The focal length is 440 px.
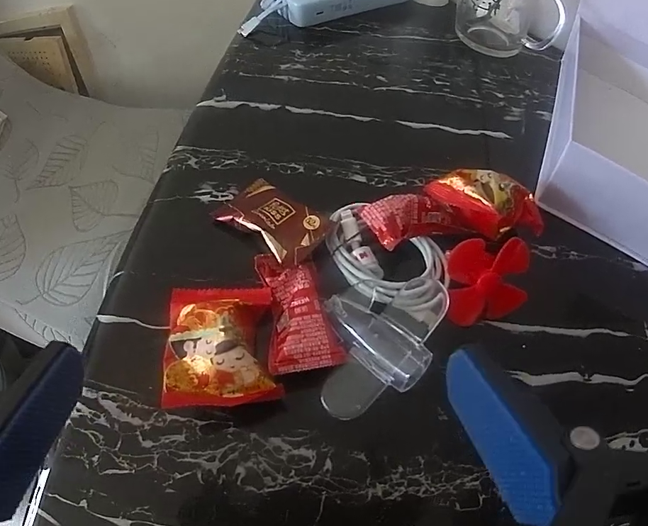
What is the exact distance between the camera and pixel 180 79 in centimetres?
76.7

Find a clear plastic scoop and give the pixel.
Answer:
[374,356]

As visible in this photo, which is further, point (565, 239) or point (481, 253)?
point (565, 239)

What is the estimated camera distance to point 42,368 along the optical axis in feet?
0.277

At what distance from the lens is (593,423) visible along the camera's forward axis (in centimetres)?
19.6

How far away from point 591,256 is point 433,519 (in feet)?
0.621

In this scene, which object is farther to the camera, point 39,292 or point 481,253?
point 39,292

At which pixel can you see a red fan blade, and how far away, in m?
(488, 282), 0.215 m

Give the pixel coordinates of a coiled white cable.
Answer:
(395, 268)

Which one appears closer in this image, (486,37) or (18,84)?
(486,37)

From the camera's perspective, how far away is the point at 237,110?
0.314 metres

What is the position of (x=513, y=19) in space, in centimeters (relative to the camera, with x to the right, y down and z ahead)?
(18.0, -21.2, 32.5)

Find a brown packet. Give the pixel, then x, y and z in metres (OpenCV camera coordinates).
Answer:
(275, 218), at (-0.027, -0.025, 0.245)

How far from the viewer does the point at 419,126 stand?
1.015 ft

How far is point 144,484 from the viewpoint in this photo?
0.586 ft

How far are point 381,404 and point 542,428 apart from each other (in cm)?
13.4

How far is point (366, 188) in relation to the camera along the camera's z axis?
27.6 centimetres

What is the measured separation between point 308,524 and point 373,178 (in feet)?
0.682

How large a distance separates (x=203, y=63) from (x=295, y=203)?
2.020ft

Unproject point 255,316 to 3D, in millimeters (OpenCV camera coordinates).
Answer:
(-34, 27, 218)

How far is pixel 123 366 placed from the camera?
0.209m
